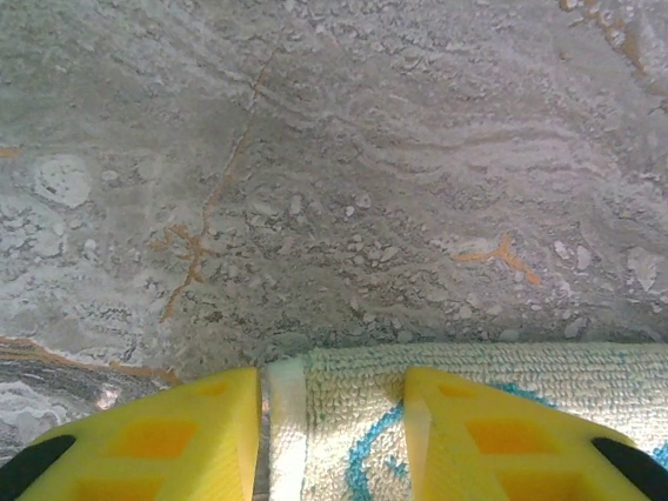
Input: i need the depth for the cream teal-figure towel at [336, 429]
Output: Approximately 9.4 cm.
Input: How far to the left or right of where the gripper is pointing is the cream teal-figure towel at [336, 429]?
Output: Right 0.1 cm.
